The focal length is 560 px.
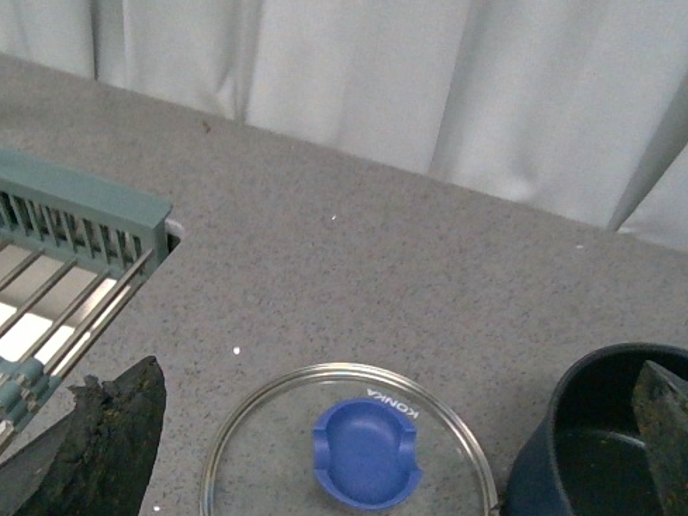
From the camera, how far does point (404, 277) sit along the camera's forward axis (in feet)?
1.532

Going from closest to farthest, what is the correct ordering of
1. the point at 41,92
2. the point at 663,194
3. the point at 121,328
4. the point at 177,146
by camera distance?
the point at 121,328
the point at 663,194
the point at 177,146
the point at 41,92

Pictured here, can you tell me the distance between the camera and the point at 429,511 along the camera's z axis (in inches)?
12.55

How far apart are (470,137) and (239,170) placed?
0.228 m

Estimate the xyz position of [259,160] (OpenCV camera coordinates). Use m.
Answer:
(-0.084, -0.096, 0.564)

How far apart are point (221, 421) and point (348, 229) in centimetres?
21.8

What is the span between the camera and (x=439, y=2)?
47.1 centimetres

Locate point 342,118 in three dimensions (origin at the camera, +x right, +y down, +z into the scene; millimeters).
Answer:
(-1, -140, 571)

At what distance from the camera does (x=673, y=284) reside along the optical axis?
509 mm

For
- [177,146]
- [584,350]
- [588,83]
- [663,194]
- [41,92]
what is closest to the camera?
[584,350]

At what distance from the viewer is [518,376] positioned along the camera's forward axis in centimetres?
40.4

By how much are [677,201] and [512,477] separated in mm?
333

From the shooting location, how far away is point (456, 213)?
542 millimetres

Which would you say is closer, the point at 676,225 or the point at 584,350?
the point at 584,350

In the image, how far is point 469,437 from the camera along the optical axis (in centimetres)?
35.3

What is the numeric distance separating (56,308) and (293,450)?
27.8 cm

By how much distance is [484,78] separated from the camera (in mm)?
517

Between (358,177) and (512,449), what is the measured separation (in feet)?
1.000

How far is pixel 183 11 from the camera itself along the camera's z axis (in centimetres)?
55.0

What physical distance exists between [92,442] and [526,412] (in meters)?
0.355

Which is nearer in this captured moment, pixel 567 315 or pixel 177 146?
pixel 567 315

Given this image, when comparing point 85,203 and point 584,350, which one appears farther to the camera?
point 85,203

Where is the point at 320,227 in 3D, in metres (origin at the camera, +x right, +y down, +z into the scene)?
(-0.021, -0.027, 0.501)
